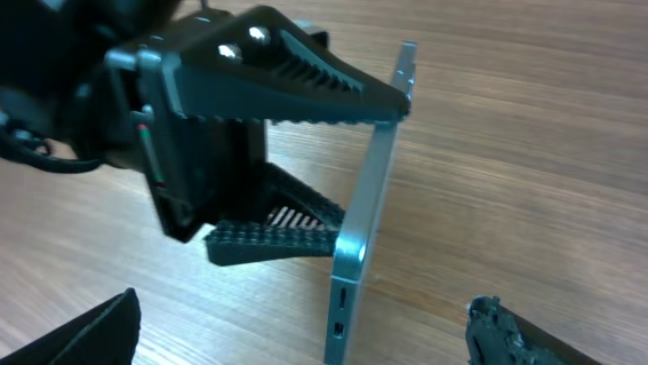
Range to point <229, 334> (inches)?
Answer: 14.5
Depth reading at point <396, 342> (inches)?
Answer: 13.3
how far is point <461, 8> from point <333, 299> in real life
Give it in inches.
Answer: 17.0
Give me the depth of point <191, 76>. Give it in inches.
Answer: 4.8
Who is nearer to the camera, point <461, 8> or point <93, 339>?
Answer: point <93, 339>
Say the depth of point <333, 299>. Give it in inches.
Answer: 4.0
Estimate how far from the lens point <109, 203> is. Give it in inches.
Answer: 17.6
